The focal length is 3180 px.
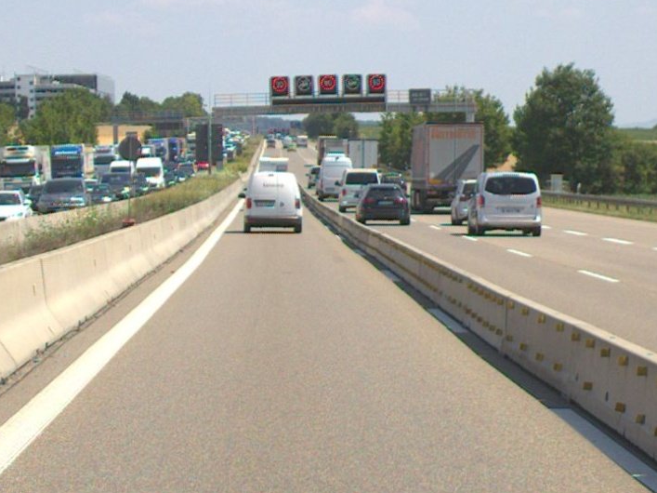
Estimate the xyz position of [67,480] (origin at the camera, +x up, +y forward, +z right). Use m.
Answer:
(-1.23, 16.84, -1.38)

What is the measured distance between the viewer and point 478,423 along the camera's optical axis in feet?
68.3

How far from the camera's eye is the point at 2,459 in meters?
18.1

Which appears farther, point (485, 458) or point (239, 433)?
point (239, 433)

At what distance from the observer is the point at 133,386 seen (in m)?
24.8

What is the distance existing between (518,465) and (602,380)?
15.4 ft

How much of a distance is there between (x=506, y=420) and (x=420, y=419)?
1.91 ft

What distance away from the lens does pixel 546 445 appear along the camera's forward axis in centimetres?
1910

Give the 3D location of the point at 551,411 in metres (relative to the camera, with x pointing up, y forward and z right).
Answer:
(-1.14, 22.17, 1.55)

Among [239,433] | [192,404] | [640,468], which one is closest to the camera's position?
[640,468]

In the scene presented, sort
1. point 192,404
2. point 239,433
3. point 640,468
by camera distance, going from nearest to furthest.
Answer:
point 640,468
point 239,433
point 192,404

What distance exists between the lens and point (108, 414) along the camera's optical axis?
21.8 meters

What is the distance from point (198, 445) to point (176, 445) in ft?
0.49

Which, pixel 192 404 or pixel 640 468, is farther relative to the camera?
pixel 192 404

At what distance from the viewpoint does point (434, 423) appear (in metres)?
20.8

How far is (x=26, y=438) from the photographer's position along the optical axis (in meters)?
19.7

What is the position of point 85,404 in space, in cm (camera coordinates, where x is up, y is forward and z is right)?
(-112, 2270, -173)

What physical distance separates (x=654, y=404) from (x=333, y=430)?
7.42 feet

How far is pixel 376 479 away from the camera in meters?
17.0

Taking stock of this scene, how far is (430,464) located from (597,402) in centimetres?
455

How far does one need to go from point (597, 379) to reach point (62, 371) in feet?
17.6

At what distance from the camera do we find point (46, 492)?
16.2 metres
